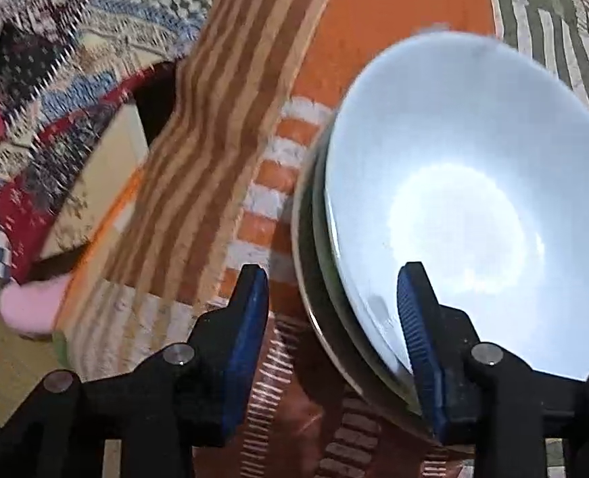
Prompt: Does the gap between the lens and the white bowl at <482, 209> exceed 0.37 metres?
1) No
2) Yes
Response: 1

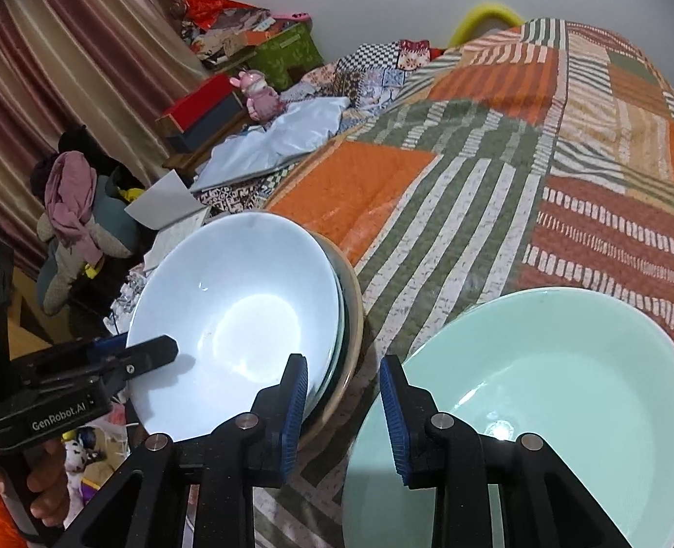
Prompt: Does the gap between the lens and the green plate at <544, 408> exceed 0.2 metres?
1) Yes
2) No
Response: 2

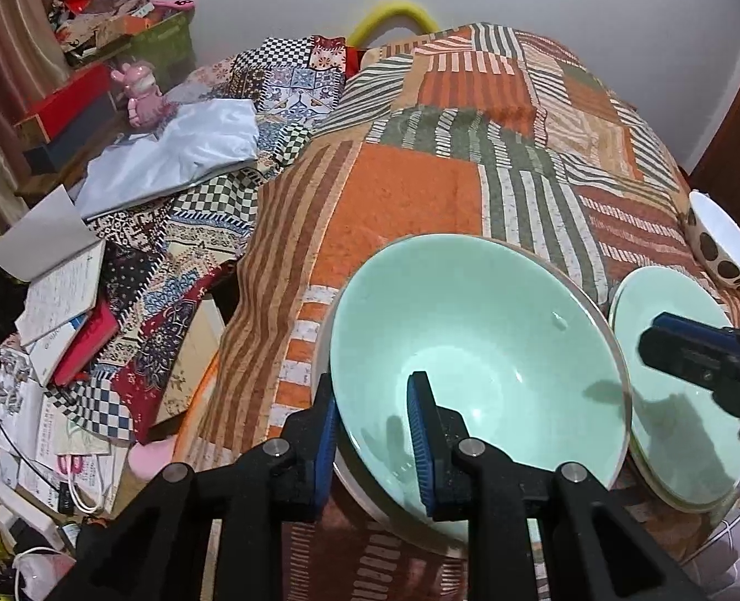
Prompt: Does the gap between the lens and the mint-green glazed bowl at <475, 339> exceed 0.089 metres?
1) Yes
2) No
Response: 1

